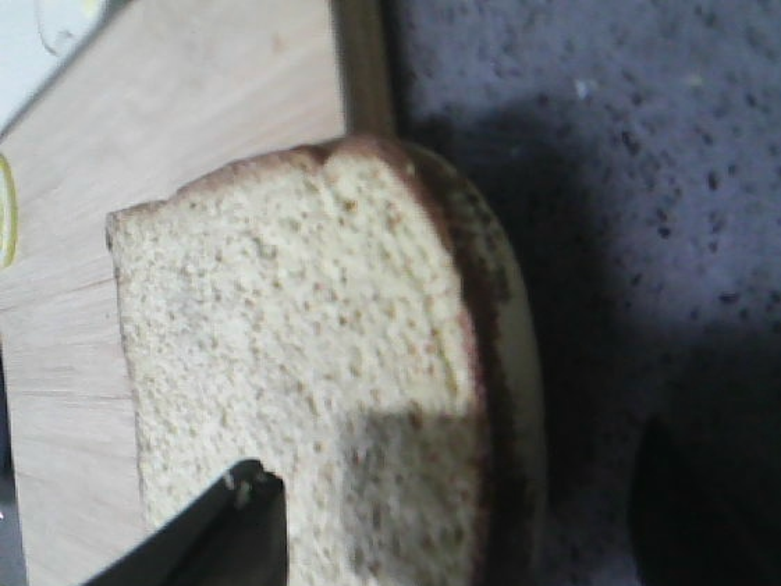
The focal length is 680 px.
Left/right offset of the wooden cutting board at 190,86 with respect to the end effector, in centimeters?
=> left by 7.9
Operator question: how far should I jog the arm left/right and up/down to center on the bread at 326,323, in centimeters?
=> left by 2.6, then up by 2.2
From the tips of the fingers, how far forward along the approach axis is the bread at 326,323, in centimeters?
=> 3.0
Along the approach direction, how far must the gripper still advance to reach the wooden cutting board at 190,86, in centimeters?
=> 11.9
To get the wooden cutting board at 190,86 straight ahead of the gripper, up or down in its camera view?
=> up
